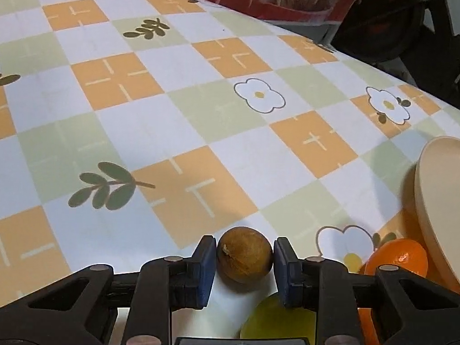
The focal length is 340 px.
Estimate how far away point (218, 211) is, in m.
0.193
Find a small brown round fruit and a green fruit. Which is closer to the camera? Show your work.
Small brown round fruit: pixel (243, 249), depth ≈ 15.0 cm
Green fruit: pixel (271, 321), depth ≈ 12.3 cm
Depths: 12.3 < 15.0
Answer: green fruit
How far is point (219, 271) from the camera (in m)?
0.170
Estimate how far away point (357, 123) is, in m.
0.293
